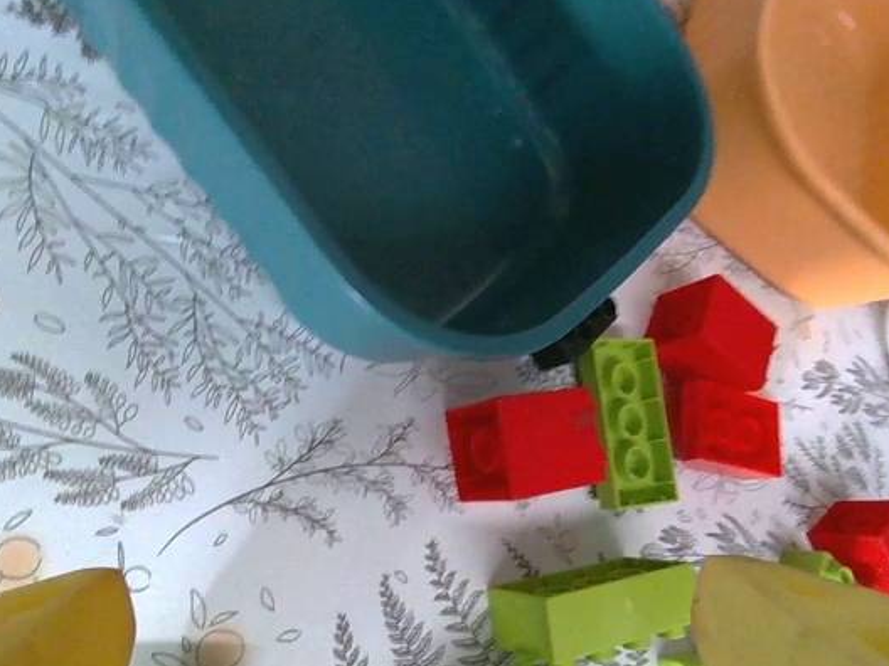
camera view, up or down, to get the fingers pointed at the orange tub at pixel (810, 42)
Up
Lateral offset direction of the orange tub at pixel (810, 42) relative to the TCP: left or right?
Right
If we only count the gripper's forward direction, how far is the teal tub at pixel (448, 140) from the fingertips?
19.0 centimeters
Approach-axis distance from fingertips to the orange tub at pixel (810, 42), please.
36.2 centimeters
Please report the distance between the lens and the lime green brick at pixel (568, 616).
19.5 centimeters
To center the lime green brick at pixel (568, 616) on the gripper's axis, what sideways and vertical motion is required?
4.8 centimeters to the right and 8.3 centimeters down
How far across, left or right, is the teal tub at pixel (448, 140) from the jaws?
1.6 centimeters to the right
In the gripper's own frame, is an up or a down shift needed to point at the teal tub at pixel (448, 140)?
Up
